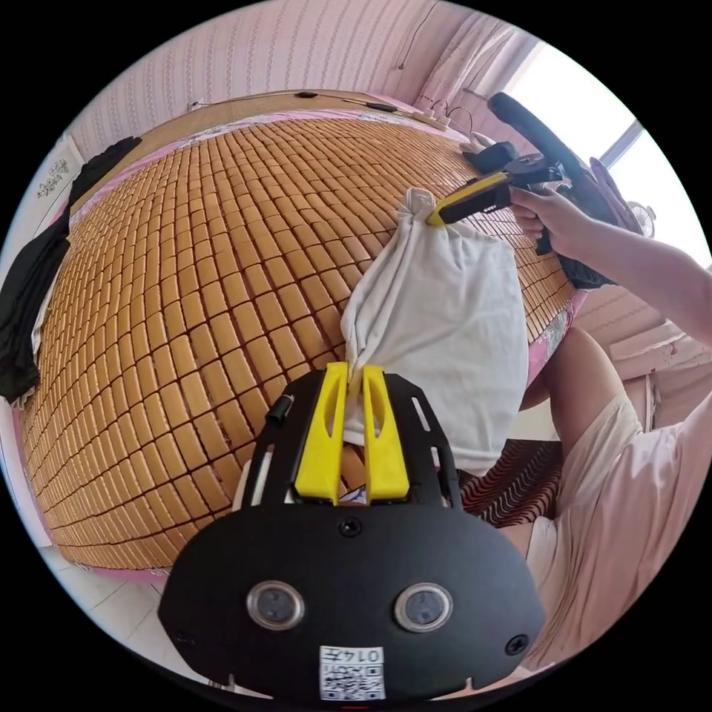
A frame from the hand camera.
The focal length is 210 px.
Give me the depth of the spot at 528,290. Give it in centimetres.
31.5 cm or so.
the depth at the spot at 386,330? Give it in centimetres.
About 21.7 cm from the camera.
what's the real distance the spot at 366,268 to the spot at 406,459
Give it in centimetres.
roughly 22.6 cm
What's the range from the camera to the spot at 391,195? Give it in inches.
I'd say 11.7 in.
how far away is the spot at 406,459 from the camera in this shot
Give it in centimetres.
I'd estimate 7.0 cm.
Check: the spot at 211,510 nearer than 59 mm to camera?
No.
